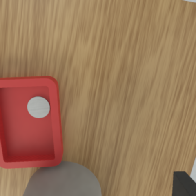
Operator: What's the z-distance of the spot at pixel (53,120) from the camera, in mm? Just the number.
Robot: 224
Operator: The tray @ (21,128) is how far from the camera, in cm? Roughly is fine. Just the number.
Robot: 24
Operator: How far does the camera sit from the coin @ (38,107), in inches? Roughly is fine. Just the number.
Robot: 9
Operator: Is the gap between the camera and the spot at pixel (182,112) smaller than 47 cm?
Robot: Yes
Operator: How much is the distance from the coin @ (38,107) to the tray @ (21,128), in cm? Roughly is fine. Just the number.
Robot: 3
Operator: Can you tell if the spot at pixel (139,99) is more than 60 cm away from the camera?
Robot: No
